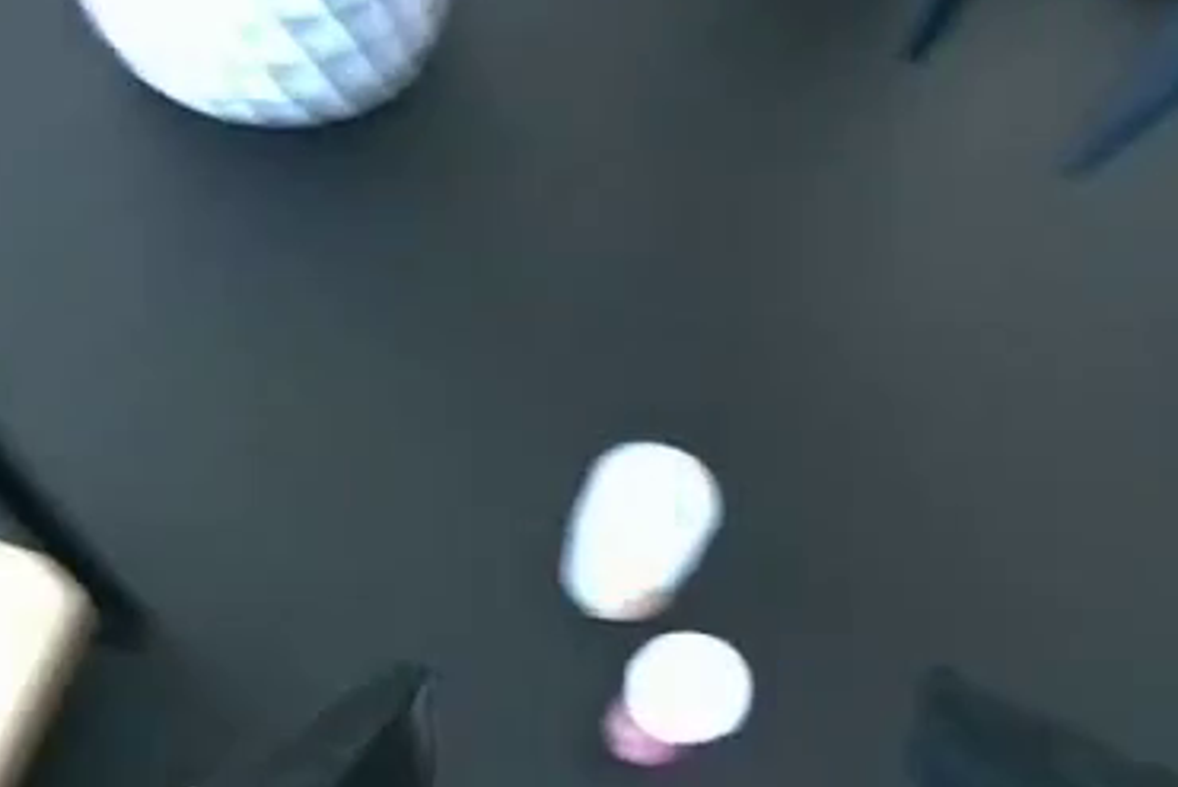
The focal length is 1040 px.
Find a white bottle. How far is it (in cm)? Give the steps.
Pixel: (278, 36)
Opposite edges: (106, 36), (434, 36)
Size in the image = 434 - 106 = 328 px
Actual size ~ 11.3 cm
Depth = focal length * actual size / size in the image = 1040 * 11.3 / 328 = 35.8 cm
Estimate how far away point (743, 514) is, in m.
0.337
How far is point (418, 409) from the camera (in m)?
0.337
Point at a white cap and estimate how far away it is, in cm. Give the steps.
Pixel: (689, 673)
Opposite edges: (625, 688), (752, 688)
Size in the image = 752 - 625 = 127 px
Actual size ~ 3.1 cm
Depth = focal length * actual size / size in the image = 1040 * 3.1 / 127 = 25.4 cm
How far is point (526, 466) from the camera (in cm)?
33.4
